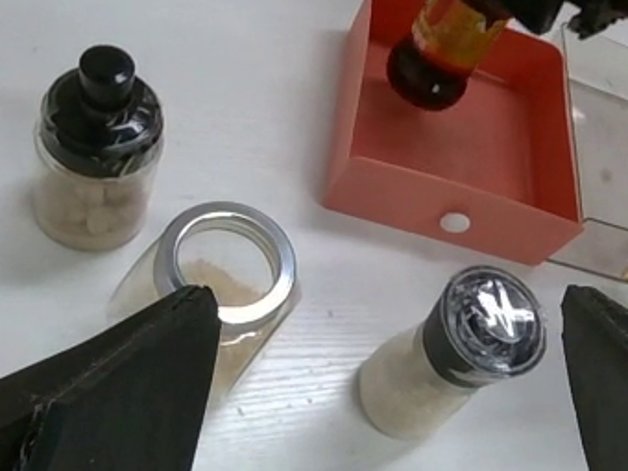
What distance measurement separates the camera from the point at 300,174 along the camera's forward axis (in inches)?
20.93

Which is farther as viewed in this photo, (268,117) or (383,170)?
(268,117)

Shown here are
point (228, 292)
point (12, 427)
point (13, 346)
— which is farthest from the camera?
point (13, 346)

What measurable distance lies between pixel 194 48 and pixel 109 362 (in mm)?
485

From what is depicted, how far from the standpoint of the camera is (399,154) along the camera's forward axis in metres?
0.569

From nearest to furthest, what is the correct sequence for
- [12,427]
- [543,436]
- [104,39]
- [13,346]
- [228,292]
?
[12,427]
[228,292]
[13,346]
[543,436]
[104,39]

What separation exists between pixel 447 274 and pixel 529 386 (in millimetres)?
100

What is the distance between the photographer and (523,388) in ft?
1.651

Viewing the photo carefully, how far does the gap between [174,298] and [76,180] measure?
0.271m

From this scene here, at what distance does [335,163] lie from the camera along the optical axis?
509 millimetres

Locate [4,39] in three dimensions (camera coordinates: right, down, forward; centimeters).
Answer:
(-20.4, -13.1, 50.9)

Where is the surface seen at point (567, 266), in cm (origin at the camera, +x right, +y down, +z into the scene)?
(20.8, 2.6, 57.1)

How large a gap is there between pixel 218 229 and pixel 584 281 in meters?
0.331

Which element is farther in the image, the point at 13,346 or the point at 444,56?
the point at 444,56

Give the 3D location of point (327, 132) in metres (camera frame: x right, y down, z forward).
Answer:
(0.012, -0.080, 0.559)

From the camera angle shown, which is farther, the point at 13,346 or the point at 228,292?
the point at 13,346

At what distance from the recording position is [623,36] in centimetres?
75.9

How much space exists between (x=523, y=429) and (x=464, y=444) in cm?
4.9

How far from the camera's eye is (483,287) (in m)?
0.370

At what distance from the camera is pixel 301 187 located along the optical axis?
52.7cm

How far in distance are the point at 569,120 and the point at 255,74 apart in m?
0.256

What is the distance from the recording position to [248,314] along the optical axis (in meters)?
0.354

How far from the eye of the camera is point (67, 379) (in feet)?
0.318
